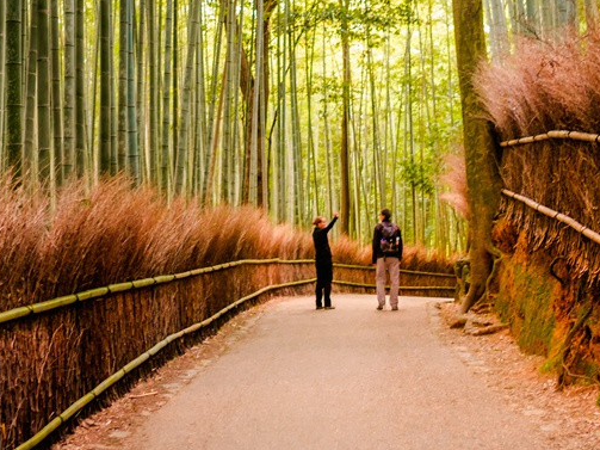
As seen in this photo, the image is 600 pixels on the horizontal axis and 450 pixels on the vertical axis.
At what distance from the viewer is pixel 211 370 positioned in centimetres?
595

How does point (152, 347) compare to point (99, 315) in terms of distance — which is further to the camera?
point (152, 347)

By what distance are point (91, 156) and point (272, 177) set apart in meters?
15.2

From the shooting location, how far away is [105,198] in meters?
4.87

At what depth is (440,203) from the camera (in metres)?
20.9

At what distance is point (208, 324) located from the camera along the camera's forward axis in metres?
7.43

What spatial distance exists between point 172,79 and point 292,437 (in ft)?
19.5

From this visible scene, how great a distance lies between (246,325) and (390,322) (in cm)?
144

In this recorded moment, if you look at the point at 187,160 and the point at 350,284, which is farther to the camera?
the point at 350,284

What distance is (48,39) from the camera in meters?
5.92

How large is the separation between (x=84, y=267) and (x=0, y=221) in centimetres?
90

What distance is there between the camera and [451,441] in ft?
13.0

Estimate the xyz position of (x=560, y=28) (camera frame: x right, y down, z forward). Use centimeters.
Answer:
(199, -150, 641)

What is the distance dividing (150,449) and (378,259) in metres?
6.24

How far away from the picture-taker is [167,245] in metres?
5.86

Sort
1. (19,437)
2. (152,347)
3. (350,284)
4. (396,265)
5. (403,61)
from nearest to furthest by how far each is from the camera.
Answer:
(19,437) < (152,347) < (396,265) < (350,284) < (403,61)

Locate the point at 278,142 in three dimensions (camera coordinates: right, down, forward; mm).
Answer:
(-376, -1443, 14879)

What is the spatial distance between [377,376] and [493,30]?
9.19 meters

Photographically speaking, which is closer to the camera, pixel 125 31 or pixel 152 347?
pixel 152 347

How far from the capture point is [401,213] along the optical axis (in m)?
26.4

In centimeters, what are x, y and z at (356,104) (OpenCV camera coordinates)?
(166, -356, 2500)

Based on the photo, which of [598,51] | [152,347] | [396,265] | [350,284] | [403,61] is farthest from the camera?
[403,61]

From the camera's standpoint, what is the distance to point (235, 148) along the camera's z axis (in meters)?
12.2
